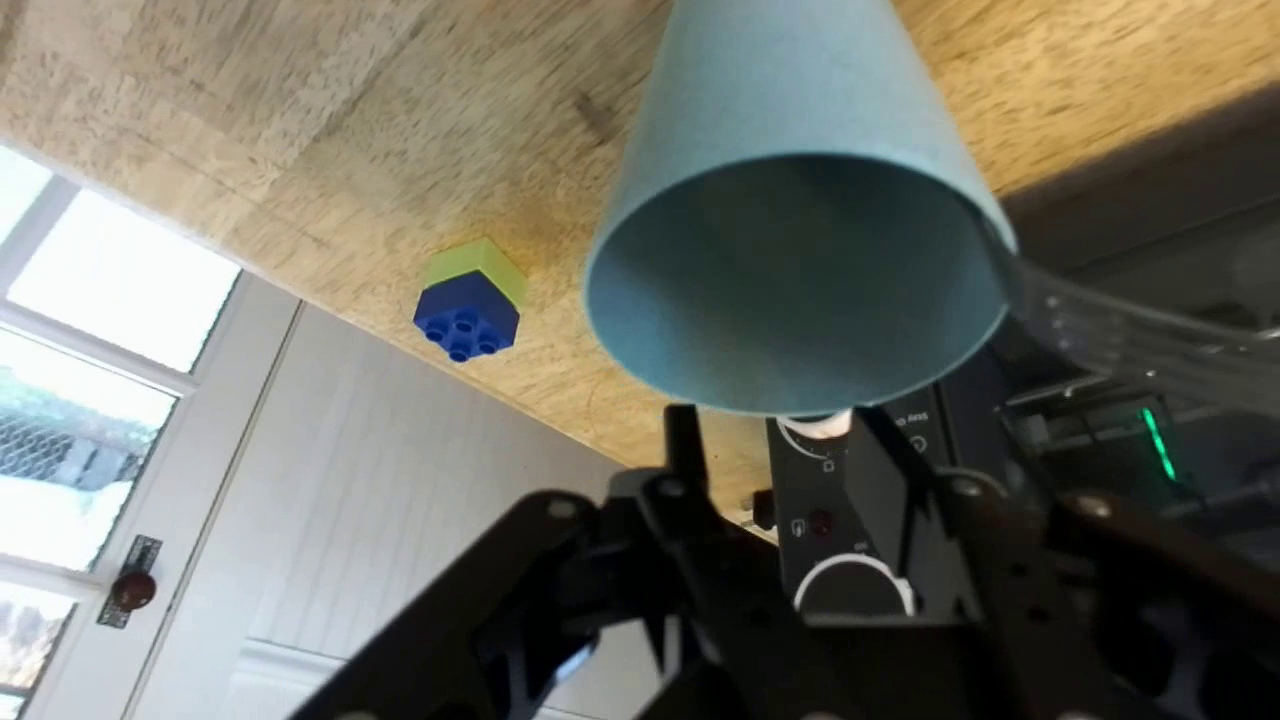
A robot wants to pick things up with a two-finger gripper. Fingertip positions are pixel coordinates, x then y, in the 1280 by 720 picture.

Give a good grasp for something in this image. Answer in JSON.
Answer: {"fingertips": [[402, 274], [542, 312]]}

